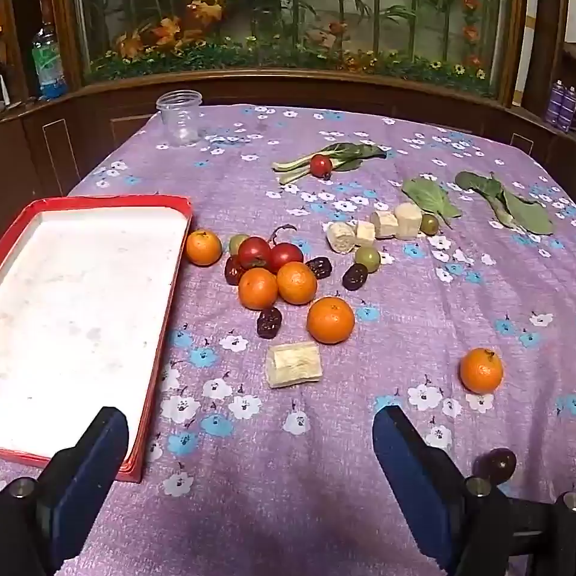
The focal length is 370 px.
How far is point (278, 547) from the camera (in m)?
0.179
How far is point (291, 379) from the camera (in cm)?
24.7
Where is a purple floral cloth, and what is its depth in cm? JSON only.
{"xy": [262, 543], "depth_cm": 18.1}
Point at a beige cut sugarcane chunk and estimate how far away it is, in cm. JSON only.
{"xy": [290, 363], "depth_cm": 24.6}
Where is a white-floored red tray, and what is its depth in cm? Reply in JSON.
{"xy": [55, 333], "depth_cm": 28.8}
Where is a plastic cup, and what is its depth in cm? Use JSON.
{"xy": [179, 108], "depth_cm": 53.7}
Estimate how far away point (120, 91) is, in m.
1.221
